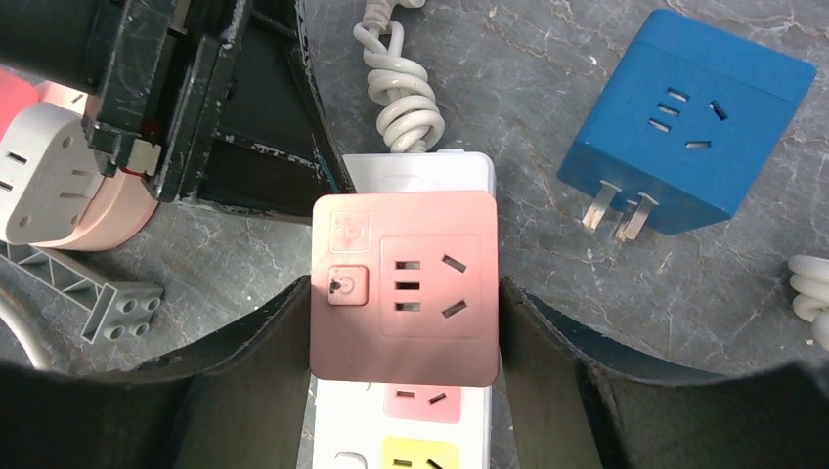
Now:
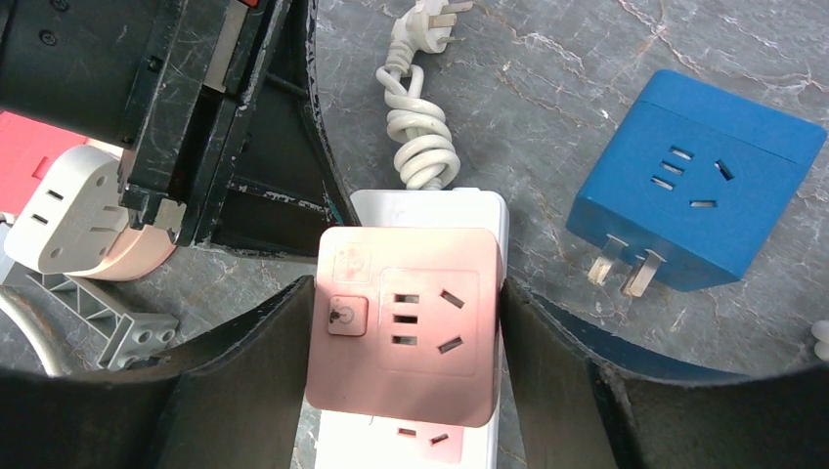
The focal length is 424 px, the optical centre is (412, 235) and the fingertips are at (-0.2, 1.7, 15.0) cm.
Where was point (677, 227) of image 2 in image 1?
[674, 168]
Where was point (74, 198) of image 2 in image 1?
[39, 162]
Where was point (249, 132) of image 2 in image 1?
[234, 77]
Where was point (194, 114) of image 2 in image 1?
[164, 52]
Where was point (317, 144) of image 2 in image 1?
[306, 93]
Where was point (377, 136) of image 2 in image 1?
[361, 89]
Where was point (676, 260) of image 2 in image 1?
[668, 202]
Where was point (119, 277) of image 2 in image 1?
[94, 247]
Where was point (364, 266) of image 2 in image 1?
[361, 234]
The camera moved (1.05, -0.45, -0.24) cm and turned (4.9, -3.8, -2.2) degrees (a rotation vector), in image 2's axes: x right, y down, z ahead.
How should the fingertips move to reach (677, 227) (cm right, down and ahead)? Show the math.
Match in image 1: (674, 168)
Lens distortion: small
Corrected for the turn = (674, 168) rotated by (-4.9, 3.8, 2.2) degrees = (714, 214)
Shift in x = 714 - 677 = 37 px
Pixels from centre = 714 - 412 = 302 px
Depth = (focal length × move right - pixels from centre × move ahead) / shift = (424 × 1.05 - 302 × (-0.24)) / 37 = (445.2 - (-72.48)) / 37 = 517.68 / 37 = 14.0 cm
Right of the camera ≈ 8.9 cm
Down from the camera ≈ -0.3 cm
From the fingertips = (right, down, depth) - fingertips = (8.9, -0.3, 14.0) - (-0.2, 1.7, 15.0) = (9.1, -2.0, -1.0) cm
Between the fingers? no
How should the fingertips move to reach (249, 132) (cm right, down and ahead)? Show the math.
Match in image 1: (234, 77)
Lens distortion: small
Corrected for the turn = (234, 77) rotated by (-4.9, 3.8, 2.2) degrees = (276, 115)
Shift in x = 276 - 249 = 27 px
Pixels from centre = 276 - 412 = -136 px
Depth = (focal length × move right - pixels from centre × move ahead) / shift = (424 × 1.05 - (-136) × (-0.24)) / 27 = (445.2 - 32.64) / 27 = 412.56 / 27 = 15.3 cm
Right of the camera = (x - centre x) × depth / focal length = (249 - 412) × 15.3 / 424 = -5.9 cm
Down from the camera = (y - centre y) × depth / focal length = (132 - 235) × 15.3 / 424 = -3.7 cm
From the fingertips = (right, down, depth) - fingertips = (-5.9, -3.7, 15.3) - (-0.2, 1.7, 15.0) = (-5.7, -5.4, 0.3) cm
Between the fingers? no
